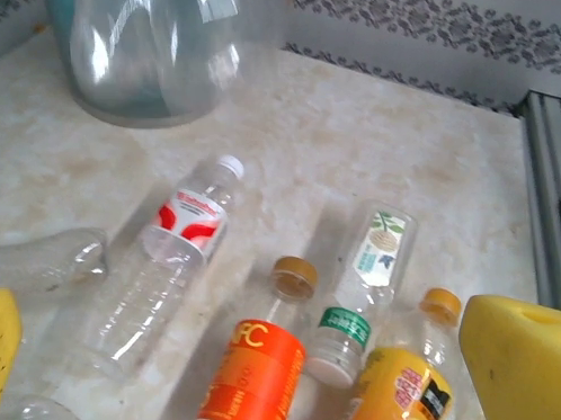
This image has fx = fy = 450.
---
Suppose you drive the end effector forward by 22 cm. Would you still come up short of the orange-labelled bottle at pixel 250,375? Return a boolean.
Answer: false
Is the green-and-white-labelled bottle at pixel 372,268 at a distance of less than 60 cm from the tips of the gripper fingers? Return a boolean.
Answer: true
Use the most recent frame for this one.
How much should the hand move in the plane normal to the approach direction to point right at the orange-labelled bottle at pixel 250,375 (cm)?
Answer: 0.7 cm to the right, 19.4 cm down
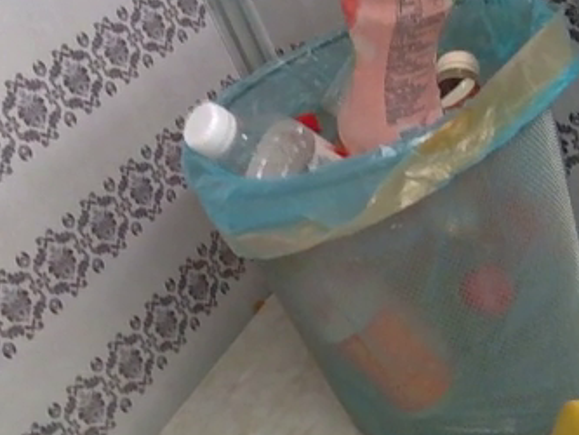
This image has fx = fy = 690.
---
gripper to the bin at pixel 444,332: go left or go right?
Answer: right
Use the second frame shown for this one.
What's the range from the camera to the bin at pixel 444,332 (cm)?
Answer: 43.8 cm
